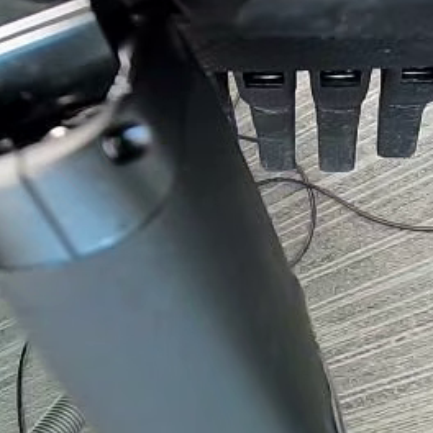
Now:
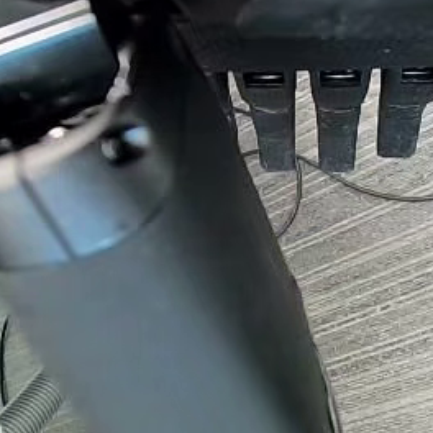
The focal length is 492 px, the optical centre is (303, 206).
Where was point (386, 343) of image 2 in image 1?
[401, 376]
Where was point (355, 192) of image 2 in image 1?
[368, 222]
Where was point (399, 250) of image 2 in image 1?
[414, 280]
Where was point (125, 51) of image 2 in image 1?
on the gripper
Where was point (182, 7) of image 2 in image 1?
on the gripper
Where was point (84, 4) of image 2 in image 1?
on the gripper
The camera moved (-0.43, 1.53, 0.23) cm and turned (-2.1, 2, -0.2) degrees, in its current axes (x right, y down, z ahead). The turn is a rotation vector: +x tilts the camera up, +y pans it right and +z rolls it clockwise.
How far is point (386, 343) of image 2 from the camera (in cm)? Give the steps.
In image 1: (401, 376)
Lens distortion: small
Without the rotation = (401, 376) rotated by (2.1, -2, 0.2) degrees = (382, 355)
Parallax in y = 355 - 343 = 12 px
Pixels from centre = 355 - 206 = 149 px
Depth = (focal length * move down - pixels from centre * move ahead) / parallax = (492 * 1.53 - 149 * 0.23) / 12 = (752.76 - 34.27) / 12 = 718.49 / 12 = 59.9 cm
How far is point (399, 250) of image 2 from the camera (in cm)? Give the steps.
In image 1: (414, 280)
Lens distortion: small
Without the rotation = (414, 280) rotated by (2.1, -2, 0.2) degrees = (395, 262)
Parallax in y = 262 - 250 = 12 px
Pixels from centre = 262 - 206 = 56 px
Depth = (focal length * move down - pixels from centre * move ahead) / parallax = (492 * 1.53 - 56 * 0.23) / 12 = (752.76 - 12.88) / 12 = 739.88 / 12 = 61.7 cm
